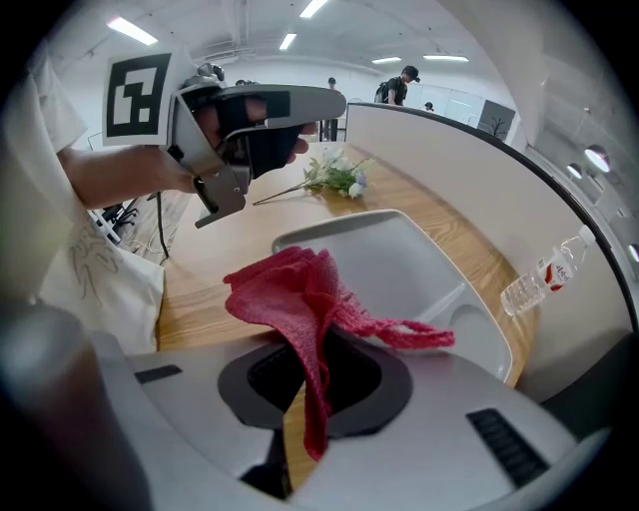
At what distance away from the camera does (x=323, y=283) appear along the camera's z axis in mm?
119

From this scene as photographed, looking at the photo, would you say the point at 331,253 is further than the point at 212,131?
Yes

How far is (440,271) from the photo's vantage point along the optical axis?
14.8 centimetres

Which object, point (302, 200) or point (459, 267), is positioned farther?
point (302, 200)

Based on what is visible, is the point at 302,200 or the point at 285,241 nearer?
the point at 285,241

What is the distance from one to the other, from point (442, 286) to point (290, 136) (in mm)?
224

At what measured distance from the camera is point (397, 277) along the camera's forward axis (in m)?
0.15

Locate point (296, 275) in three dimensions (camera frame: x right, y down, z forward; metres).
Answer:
(-0.020, 0.020, 0.117)

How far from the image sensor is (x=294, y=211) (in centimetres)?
34.3

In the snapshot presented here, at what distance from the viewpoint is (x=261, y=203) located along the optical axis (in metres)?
0.36

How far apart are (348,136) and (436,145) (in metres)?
0.57

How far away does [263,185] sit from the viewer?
428mm

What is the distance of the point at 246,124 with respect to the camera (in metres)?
0.09

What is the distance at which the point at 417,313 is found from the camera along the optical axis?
0.12m

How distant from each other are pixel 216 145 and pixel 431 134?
61.9 cm

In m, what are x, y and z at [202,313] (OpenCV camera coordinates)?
(-0.178, 0.094, 0.182)

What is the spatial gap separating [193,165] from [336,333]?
0.15 m

